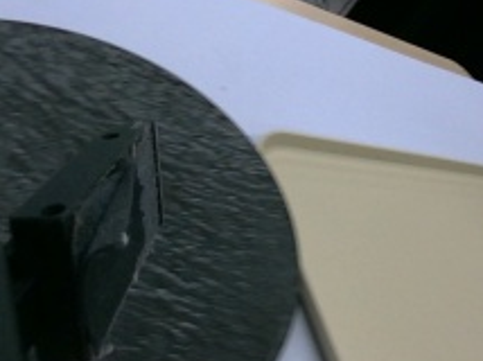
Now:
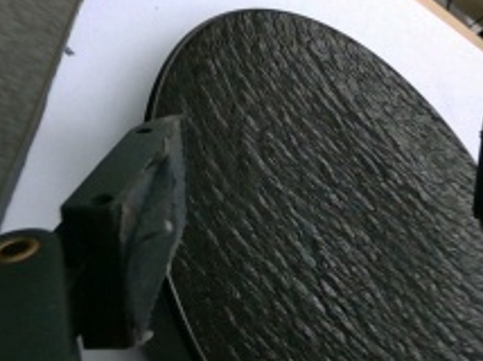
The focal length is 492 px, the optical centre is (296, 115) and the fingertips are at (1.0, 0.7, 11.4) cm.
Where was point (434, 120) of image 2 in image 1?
[175, 85]
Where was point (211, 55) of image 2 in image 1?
out of view
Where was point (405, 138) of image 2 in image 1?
[139, 109]
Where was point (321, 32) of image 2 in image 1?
[15, 30]
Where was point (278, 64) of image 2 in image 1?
out of view
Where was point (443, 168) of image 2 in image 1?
[188, 127]
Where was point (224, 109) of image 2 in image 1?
out of view
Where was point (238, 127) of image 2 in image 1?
out of view
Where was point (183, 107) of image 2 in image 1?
out of view
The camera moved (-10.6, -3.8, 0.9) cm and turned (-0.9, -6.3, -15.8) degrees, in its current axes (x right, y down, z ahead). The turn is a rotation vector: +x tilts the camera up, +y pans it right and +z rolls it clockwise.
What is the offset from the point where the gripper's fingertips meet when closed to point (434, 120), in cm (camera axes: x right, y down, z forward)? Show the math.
Same point in image 1: (175, 85)
Lens distortion: small
With the camera's turn undone = (175, 85) rotated by (0.9, 6.3, 15.8) degrees = (244, 54)
Disparity in x = 244 − 434 = -190 px
Pixels from centre = 244 − 296 = -52 px
Depth = (focal length × move right − pixels from centre × move ahead) / disparity = (492 × (-10.6) − (-52) × 0.9) / (-190) = (-5215.2 − (-46.8)) / (-190) = -5168.4 / (-190) = 27.2 cm
Right of the camera = (x − centre x) × depth / focal length = (434 − 296) × 27.2 / 492 = 7.6 cm
Down from the camera = (y − centre y) × depth / focal length = (120 − 115) × 27.2 / 492 = 0.3 cm
From the fingertips = (right, down, depth) − fingertips = (7.6, 0.3, 27.2) − (1.0, 0.7, 11.4) = (6.6, -0.4, 15.8) cm
Between the fingers? no
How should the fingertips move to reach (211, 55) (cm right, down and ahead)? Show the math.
Same point in image 1: out of view, so can't triangulate
Estimated depth ≈ 18.3 cm
Right of the camera = (x − centre x) × depth / focal length = (211 − 296) × 18.3 / 492 = -3.2 cm
Down from the camera = (y − centre y) × depth / focal length = (55 − 115) × 18.3 / 492 = -2.2 cm
From the fingertips = (right, down, depth) − fingertips = (-3.2, -2.2, 18.3) − (1.0, 0.7, 11.4) = (-4.2, -2.9, 6.9) cm
Between the fingers? no
